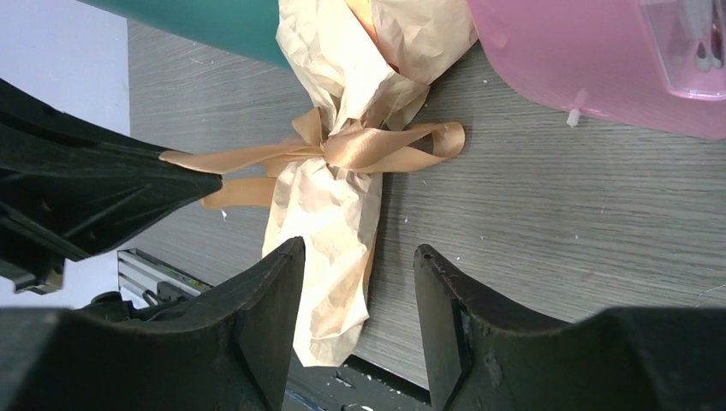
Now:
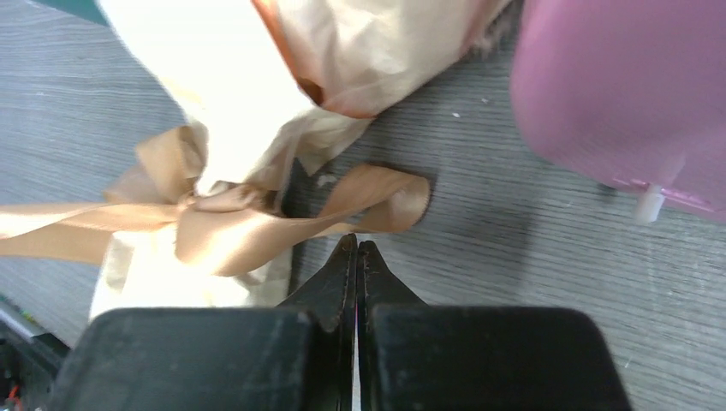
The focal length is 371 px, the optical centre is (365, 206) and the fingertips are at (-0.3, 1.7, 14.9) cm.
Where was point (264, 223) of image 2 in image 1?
[375, 133]
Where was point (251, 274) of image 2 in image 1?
[359, 186]
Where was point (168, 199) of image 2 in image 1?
[313, 148]
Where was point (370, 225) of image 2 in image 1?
[434, 154]
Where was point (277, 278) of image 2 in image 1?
[374, 194]
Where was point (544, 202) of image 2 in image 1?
[543, 123]
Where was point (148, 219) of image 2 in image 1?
[306, 157]
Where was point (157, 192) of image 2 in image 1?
[307, 144]
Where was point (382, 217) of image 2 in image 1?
[440, 149]
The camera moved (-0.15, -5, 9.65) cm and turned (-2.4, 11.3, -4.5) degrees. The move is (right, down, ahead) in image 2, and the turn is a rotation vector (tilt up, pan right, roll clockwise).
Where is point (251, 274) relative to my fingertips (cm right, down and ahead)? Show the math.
Match in image 1: (359, 186)
Lens distortion: small
With the camera's turn undone = (359, 186) rotated by (2.4, -11.3, 4.5) degrees = (287, 166)
Disparity in y = 166 - 274 = -108 px
Pixels from centre = 166 - 206 = -40 px
Depth = (focal length · move down - pixels from centre · move ahead) / disparity = (371 · (-5) - (-40) · 9.65) / (-108) = (-1855 - (-386)) / (-108) = -1469 / (-108) = 13.6 cm
Right of the camera = (x - centre x) · depth / focal length = (251 - 365) · 13.6 / 371 = -4.2 cm
Down from the camera = (y - centre y) · depth / focal length = (274 - 206) · 13.6 / 371 = 2.5 cm
From the fingertips = (right, down, depth) - fingertips = (-4.2, 2.5, 13.6) - (-0.3, 1.7, 14.9) = (-3.9, 0.8, -1.3) cm
If I closed now, would that point be between the fingertips? maybe
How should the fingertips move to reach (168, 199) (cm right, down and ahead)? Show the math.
Match in image 1: (313, 148)
Lens distortion: small
With the camera's turn undone = (313, 148) rotated by (2.4, -11.3, 4.5) degrees = (240, 122)
Disparity in y = 122 - 199 = -77 px
Pixels from centre = 122 - 206 = -84 px
Depth = (focal length · move down - pixels from centre · move ahead) / disparity = (371 · (-5) - (-84) · 9.65) / (-77) = (-1855 - (-810.6)) / (-77) = -1044.4 / (-77) = 13.6 cm
Right of the camera = (x - centre x) · depth / focal length = (168 - 365) · 13.6 / 371 = -7.2 cm
Down from the camera = (y - centre y) · depth / focal length = (199 - 206) · 13.6 / 371 = -0.3 cm
From the fingertips = (right, down, depth) - fingertips = (-7.2, -0.3, 13.6) - (-0.3, 1.7, 14.9) = (-6.9, -2.0, -1.3) cm
If I closed now, would that point be between the fingertips? no
